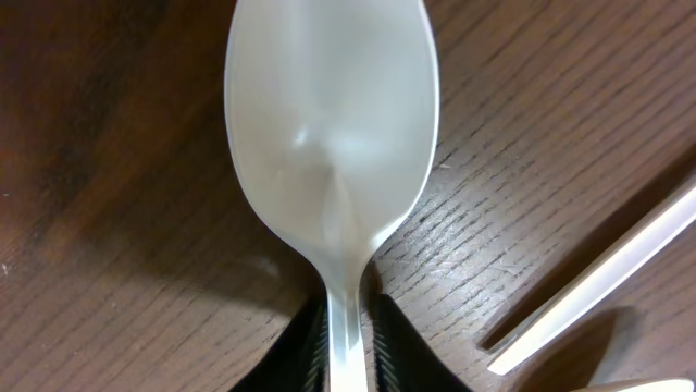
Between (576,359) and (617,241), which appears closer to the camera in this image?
(617,241)

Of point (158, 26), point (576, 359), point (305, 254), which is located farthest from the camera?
point (576, 359)

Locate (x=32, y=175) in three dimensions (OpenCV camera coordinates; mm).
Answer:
(-65, -4, 73)

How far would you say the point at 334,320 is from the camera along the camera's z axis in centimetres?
9.0

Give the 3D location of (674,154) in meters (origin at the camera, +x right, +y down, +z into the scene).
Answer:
(0.082, -0.010, 0.087)

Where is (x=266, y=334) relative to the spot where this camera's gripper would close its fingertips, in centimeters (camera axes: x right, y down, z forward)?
(-2.2, 0.5, 0.4)

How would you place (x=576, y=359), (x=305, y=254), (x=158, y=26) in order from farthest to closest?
(x=576, y=359) > (x=305, y=254) > (x=158, y=26)

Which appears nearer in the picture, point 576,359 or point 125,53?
point 125,53

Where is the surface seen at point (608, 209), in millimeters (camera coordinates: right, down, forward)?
(70, 4, 92)

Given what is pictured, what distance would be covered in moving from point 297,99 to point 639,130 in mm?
81

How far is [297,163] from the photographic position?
0.075 metres

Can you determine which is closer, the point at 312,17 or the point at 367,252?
the point at 312,17

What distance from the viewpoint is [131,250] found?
0.083m

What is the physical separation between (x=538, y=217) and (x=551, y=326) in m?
0.041

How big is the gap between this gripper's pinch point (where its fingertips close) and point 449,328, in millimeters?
34

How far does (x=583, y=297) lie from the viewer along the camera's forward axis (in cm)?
10.4

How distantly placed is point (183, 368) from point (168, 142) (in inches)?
2.71

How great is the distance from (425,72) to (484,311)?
7.3 cm

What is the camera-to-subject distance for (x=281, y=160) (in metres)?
0.074

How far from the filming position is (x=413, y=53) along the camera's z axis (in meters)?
0.068

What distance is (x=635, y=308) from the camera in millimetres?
111

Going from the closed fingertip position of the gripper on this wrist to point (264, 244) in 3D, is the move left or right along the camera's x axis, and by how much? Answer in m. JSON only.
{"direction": "left", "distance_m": 0.019}

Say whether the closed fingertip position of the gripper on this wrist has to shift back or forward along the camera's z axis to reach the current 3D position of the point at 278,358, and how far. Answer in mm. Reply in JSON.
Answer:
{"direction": "back", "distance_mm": 33}

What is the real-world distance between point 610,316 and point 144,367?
0.469ft

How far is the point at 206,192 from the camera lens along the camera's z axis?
78mm

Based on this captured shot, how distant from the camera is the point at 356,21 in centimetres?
6.5
